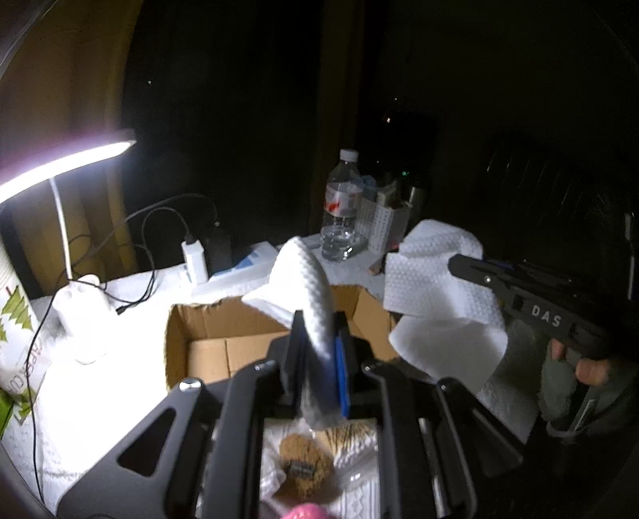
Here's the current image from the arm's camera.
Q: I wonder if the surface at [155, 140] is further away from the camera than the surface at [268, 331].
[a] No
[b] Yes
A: b
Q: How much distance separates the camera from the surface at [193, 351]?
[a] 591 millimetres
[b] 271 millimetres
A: b
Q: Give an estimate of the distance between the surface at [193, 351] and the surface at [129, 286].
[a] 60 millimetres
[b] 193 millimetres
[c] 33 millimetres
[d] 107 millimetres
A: b
